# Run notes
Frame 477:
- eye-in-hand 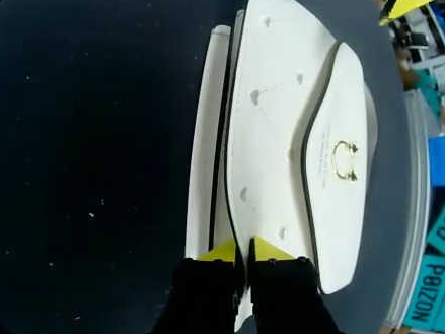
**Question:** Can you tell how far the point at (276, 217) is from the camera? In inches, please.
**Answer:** 4.4 inches.

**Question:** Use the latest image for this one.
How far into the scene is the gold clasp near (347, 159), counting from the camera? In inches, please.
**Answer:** 5.4 inches.

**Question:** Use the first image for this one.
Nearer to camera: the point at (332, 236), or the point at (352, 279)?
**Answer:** The point at (332, 236).

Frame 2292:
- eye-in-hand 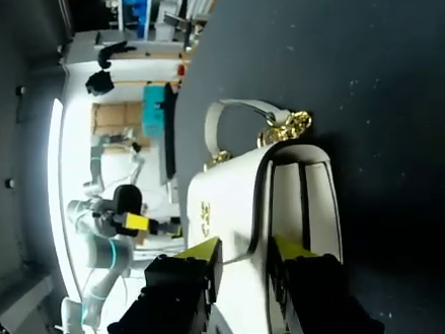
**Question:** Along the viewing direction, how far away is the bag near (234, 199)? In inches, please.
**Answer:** 4.9 inches.

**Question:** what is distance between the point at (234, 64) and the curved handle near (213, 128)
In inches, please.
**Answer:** 3.7 inches.

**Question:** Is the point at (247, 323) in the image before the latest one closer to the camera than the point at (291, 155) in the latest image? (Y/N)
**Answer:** N.

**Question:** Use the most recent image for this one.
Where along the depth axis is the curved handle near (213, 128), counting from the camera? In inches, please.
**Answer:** 11.7 inches.

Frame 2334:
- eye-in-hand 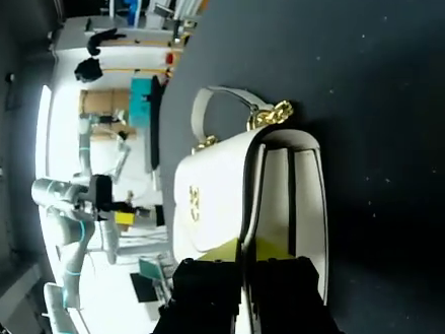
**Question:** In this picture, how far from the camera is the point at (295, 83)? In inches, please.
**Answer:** 5.2 inches.

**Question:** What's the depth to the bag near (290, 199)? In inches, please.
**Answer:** 4.5 inches.

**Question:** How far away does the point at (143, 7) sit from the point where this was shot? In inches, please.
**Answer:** 104.0 inches.

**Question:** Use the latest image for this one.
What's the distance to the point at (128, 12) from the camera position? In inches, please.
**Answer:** 108.8 inches.

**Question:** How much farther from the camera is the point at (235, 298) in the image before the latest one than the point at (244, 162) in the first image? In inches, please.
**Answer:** 1.0 inches.

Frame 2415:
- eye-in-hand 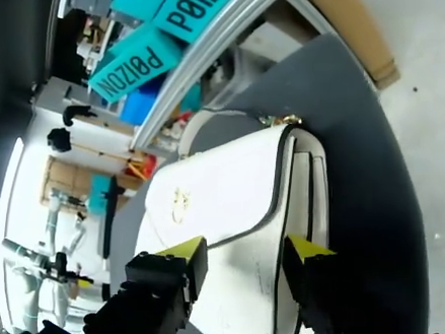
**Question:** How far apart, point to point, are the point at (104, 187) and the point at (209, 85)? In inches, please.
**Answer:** 47.2 inches.

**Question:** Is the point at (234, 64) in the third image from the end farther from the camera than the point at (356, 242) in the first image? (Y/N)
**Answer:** Y.

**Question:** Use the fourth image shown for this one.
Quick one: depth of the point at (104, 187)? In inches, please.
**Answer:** 64.1 inches.

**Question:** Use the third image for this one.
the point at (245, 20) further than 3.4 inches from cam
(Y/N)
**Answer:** Y.

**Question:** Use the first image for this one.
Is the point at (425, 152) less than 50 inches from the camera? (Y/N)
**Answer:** Y.

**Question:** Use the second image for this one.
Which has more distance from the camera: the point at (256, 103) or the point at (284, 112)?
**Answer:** The point at (256, 103).

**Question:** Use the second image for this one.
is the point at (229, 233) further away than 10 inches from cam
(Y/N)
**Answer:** N.

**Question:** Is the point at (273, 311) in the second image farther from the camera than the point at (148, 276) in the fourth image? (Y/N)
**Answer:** Y.

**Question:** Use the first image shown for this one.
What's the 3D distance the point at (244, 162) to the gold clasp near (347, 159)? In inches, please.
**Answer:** 3.4 inches.

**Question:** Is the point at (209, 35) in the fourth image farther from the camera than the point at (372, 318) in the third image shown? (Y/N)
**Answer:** Y.

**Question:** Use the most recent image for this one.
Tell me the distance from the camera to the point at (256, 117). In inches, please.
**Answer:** 8.1 inches.

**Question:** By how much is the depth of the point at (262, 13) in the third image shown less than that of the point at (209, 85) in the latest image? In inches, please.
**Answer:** 42.5 inches.

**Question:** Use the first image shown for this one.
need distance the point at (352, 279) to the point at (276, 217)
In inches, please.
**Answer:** 8.2 inches.

